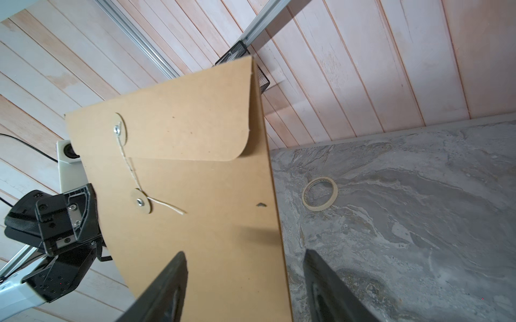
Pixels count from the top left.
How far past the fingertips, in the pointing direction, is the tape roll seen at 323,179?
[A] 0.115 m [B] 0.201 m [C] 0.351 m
C
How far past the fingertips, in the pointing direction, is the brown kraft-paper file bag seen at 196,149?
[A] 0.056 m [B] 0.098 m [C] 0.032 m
C
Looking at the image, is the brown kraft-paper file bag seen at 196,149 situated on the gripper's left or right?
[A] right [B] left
B
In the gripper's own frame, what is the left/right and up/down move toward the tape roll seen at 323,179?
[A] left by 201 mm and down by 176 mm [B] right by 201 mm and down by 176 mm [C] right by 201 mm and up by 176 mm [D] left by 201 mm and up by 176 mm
B
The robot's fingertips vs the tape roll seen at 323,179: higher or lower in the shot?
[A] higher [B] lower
B
